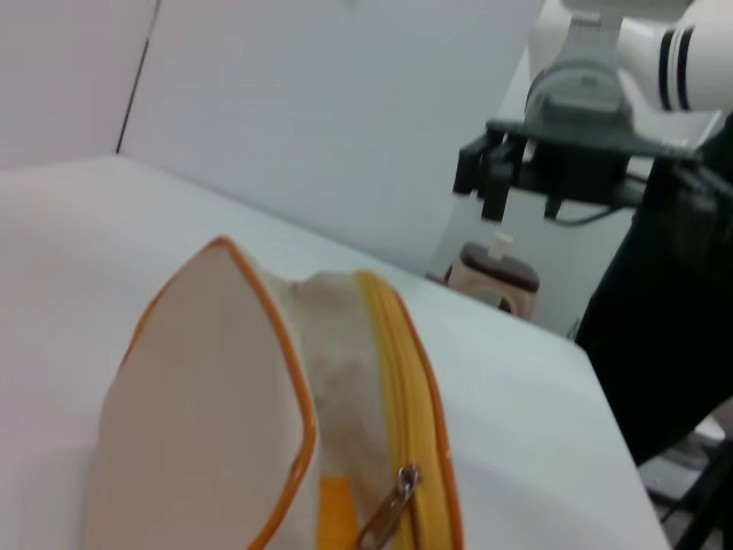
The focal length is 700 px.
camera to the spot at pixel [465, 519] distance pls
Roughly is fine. The spot at pixel [465, 519] sits about 41 cm away.
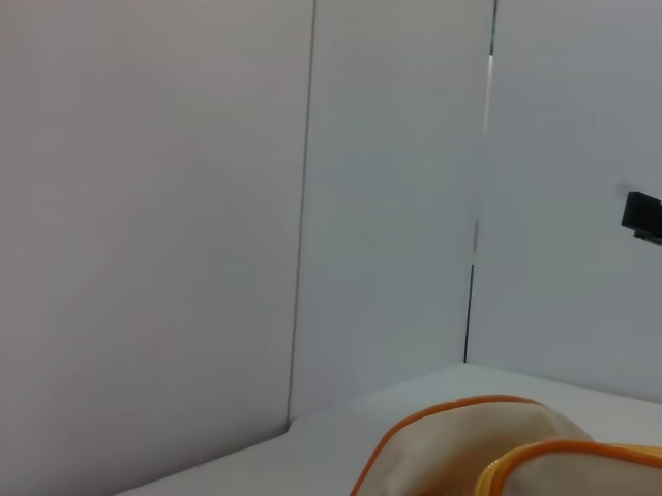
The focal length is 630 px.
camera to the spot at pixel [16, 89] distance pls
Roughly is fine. The spot at pixel [16, 89] sits about 39 cm away.
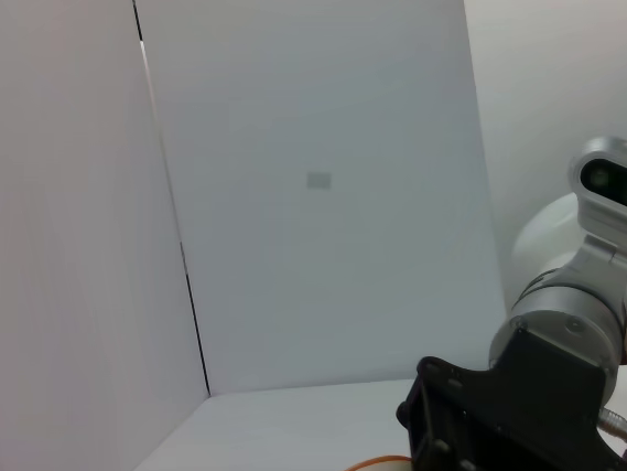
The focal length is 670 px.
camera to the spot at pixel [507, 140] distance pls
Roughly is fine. The spot at pixel [507, 140] sits about 184 cm away.
